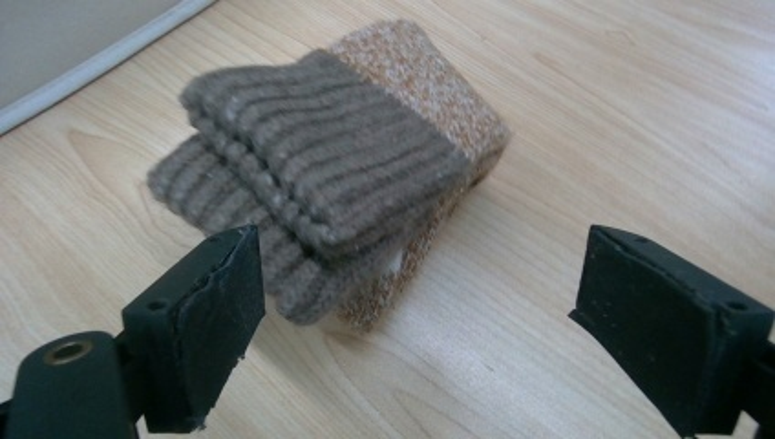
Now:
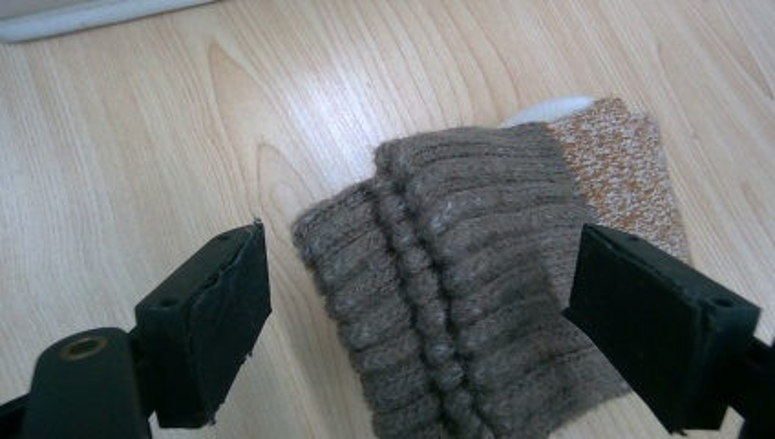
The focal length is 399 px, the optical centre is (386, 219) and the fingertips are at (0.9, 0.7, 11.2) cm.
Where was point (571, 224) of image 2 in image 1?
[381, 115]
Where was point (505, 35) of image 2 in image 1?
[307, 32]
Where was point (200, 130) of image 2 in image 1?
[82, 196]
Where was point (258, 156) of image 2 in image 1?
[141, 193]
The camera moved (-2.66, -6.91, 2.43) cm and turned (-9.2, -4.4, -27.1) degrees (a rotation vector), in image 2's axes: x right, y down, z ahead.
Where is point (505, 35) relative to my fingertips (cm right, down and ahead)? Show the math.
In image 1: (307, 32)
Lens distortion: small
Corrected for the turn = (307, 32) rotated by (9.2, 4.4, 27.1) degrees = (449, -61)
Disparity in y = -61 - 35 = -96 px
Pixels from centre = -61 - 219 = -280 px
Depth = (focal length · move down - pixels from centre · move ahead) / disparity = (399 · (-6.91) - (-280) · 2.43) / (-96) = (-2757.09 - (-680.4)) / (-96) = -2076.69 / (-96) = 21.6 cm
Right of the camera = (x - centre x) · depth / focal length = (505 - 386) · 21.6 / 399 = 6.4 cm
Down from the camera = (y - centre y) · depth / focal length = (35 - 219) · 21.6 / 399 = -10.0 cm
Offset = (right, down, depth) - fingertips = (6.4, -10.0, 21.6) - (0.9, 0.7, 11.2) = (5.5, -10.7, 10.4) cm
Between the fingers? no
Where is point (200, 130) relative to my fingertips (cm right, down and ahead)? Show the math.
In image 1: (82, 196)
Lens distortion: small
Corrected for the turn = (82, 196) rotated by (9.2, 4.4, 27.1) degrees = (171, 5)
Disparity in y = 5 - 130 = -125 px
Pixels from centre = 5 - 219 = -214 px
Depth = (focal length · move down - pixels from centre · move ahead) / disparity = (399 · (-6.91) - (-214) · 2.43) / (-125) = (-2757.09 - (-520.02)) / (-125) = -2237.07 / (-125) = 17.9 cm
Right of the camera = (x - centre x) · depth / focal length = (200 - 386) · 17.9 / 399 = -8.3 cm
Down from the camera = (y - centre y) · depth / focal length = (130 - 219) · 17.9 / 399 = -4.0 cm
Offset = (right, down, depth) - fingertips = (-8.3, -4.0, 17.9) - (0.9, 0.7, 11.2) = (-9.2, -4.7, 6.7) cm
Between the fingers? no
